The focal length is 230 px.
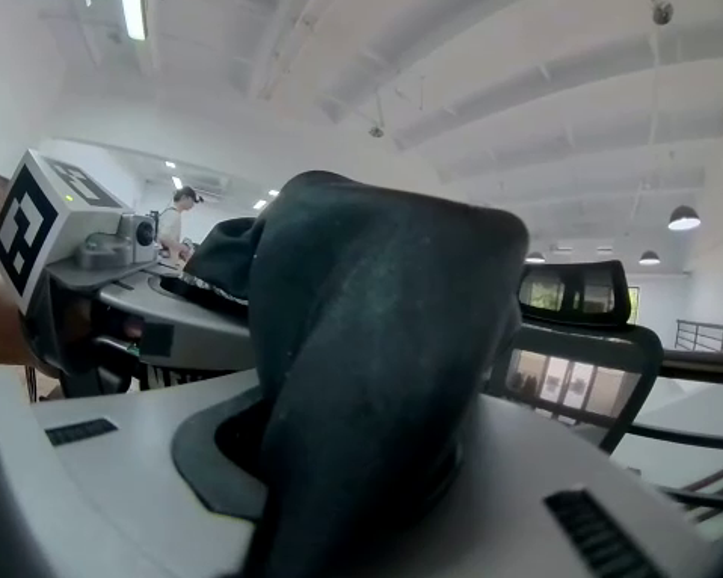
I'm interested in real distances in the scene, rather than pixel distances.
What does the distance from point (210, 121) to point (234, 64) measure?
0.847m

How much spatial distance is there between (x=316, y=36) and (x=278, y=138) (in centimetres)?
153.0

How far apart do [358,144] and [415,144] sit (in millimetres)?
1040

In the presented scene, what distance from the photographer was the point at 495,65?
1.753 metres

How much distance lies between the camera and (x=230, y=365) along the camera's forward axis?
111mm

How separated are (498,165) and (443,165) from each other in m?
1.051

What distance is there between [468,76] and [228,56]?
3000mm

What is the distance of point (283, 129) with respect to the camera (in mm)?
2704

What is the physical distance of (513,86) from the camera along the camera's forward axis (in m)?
1.999

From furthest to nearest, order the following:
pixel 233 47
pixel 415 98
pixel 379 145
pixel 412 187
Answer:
pixel 412 187, pixel 379 145, pixel 415 98, pixel 233 47

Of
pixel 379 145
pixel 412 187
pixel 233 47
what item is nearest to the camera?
pixel 233 47

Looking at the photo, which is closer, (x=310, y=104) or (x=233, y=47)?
(x=233, y=47)

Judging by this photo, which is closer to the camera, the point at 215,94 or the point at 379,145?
the point at 215,94

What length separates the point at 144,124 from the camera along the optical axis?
163.7 centimetres

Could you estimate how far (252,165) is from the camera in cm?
270.7

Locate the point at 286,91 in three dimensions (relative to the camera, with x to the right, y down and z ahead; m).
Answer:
(-0.990, -2.742, 2.328)

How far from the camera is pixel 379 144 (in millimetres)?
3566

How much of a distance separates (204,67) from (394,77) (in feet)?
8.139

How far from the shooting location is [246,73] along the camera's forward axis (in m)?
1.836

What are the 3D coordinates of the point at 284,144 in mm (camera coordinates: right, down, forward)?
(-1115, -2145, 2821)

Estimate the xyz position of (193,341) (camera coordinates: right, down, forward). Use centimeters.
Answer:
(-8.7, 3.1, 10.2)

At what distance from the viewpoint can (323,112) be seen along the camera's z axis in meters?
2.837

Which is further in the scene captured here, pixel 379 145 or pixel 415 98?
pixel 379 145
